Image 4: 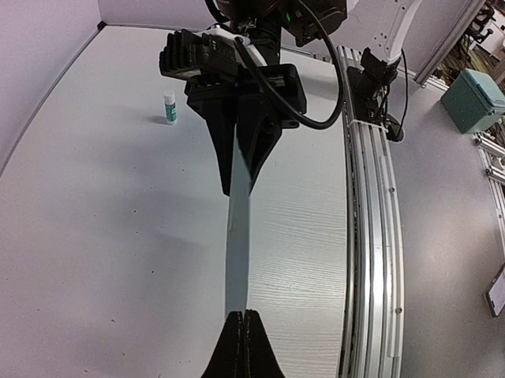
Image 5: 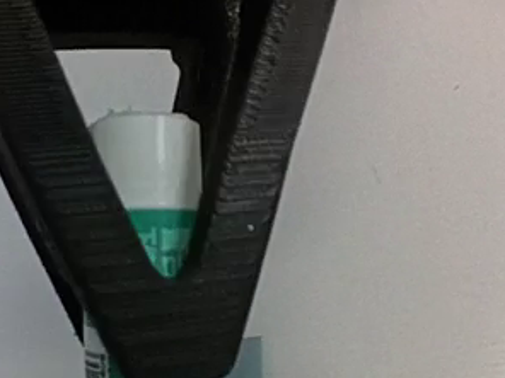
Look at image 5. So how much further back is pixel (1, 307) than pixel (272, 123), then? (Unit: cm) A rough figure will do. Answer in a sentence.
It's 42 cm farther away.
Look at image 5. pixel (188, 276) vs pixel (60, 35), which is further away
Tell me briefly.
pixel (60, 35)
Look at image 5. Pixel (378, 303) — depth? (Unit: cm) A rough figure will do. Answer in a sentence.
It's about 38 cm away.
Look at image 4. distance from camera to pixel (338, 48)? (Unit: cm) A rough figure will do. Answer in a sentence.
Pixel (338, 48) sits about 70 cm away.
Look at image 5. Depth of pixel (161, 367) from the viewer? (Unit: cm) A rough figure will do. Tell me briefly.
7 cm from the camera.
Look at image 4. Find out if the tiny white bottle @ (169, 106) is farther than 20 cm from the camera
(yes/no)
yes
